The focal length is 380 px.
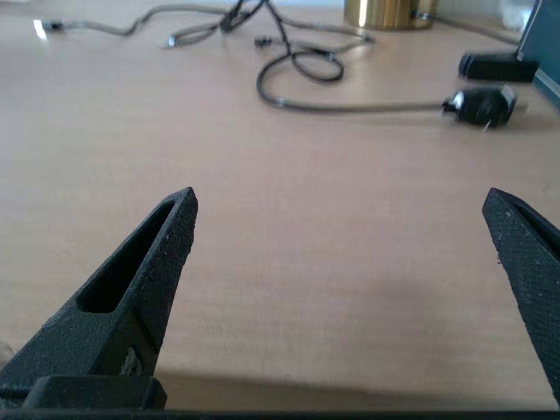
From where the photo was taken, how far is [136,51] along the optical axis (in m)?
0.374

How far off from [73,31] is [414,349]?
1.550 feet

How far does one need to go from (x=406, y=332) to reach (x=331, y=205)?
7.4 centimetres

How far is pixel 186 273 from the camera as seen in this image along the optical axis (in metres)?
0.152

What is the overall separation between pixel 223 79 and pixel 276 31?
0.152 m

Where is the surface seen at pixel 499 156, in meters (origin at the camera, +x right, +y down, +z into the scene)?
(0.132, -0.033, 0.216)

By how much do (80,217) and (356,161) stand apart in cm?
14.3

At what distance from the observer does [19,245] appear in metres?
0.167

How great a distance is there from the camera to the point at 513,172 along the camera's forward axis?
202 mm

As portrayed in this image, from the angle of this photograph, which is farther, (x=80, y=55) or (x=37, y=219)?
(x=80, y=55)

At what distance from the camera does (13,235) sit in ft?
0.563

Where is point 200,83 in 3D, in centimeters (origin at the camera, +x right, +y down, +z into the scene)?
(-6.3, -10.2, 30.9)

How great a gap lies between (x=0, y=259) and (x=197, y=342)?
3.72 inches

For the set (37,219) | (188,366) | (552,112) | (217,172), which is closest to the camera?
(188,366)

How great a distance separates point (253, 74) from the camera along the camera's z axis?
1.062 feet

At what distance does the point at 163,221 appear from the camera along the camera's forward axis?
10.3 cm

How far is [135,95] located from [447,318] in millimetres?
263

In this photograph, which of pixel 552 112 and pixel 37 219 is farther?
pixel 552 112

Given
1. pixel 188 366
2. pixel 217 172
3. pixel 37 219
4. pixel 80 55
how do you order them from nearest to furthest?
pixel 188 366
pixel 37 219
pixel 217 172
pixel 80 55

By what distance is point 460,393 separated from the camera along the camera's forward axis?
109 millimetres

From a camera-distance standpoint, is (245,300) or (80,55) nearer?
(245,300)

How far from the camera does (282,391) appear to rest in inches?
4.71

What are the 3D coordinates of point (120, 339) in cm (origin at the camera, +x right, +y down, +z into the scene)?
(-3.0, 2.4, 7.2)
